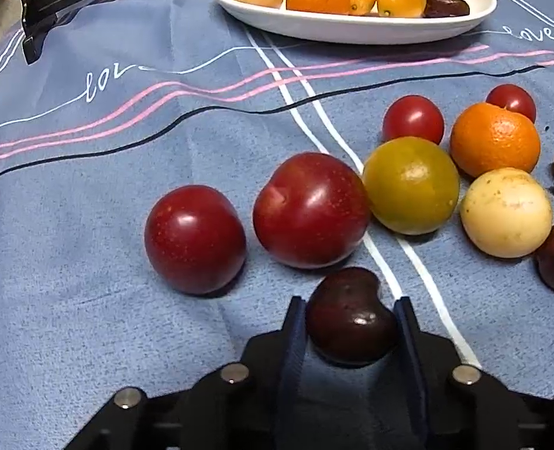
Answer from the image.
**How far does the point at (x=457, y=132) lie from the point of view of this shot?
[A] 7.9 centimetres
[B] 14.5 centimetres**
B

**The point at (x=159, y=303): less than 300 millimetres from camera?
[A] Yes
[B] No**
A

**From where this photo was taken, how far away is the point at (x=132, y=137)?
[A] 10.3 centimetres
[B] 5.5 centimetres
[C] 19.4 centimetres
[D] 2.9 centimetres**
C

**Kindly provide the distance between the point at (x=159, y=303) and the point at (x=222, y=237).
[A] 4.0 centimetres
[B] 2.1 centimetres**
A

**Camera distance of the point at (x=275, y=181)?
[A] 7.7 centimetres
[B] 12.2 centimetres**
B

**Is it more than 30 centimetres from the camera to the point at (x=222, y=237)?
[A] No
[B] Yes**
A

